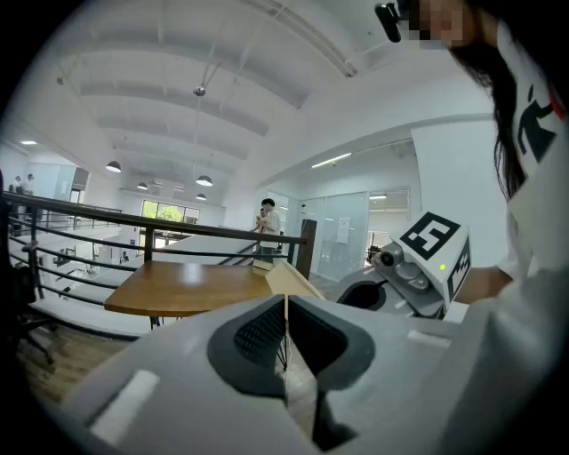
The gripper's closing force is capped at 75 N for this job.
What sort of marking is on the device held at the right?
It has a black-and-white square marker pattern.
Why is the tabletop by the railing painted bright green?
It isn't green; it's brown.
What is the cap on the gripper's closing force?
75 N
I want the one farther from the camera, point (192,246) or the table at pixel (179,289).
Point (192,246) is deeper.
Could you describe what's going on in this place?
This is a bright, white-walled indoor space with an upper level that overlooks a lower area. A gripper fills the foreground, and a person with long dark hair is close by on the right, near another device. Farther back, someone stands near the railing, and lamps hang from the high ceiling.
